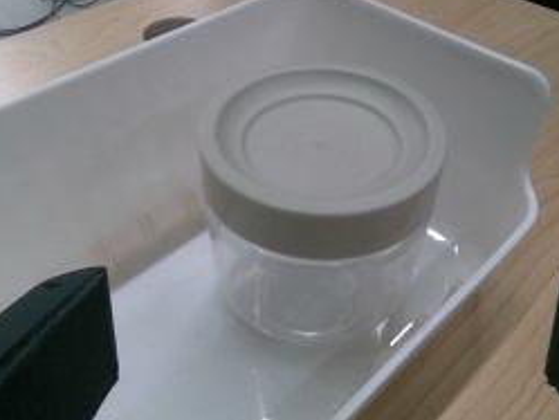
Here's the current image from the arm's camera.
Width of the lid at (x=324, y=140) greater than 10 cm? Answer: No
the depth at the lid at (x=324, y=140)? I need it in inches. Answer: Roughly 6.2 in from the viewpoint.
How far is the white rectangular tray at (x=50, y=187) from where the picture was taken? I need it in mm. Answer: 186 mm from the camera.
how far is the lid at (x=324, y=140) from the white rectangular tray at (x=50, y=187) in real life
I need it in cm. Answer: I'd say 10.7 cm.
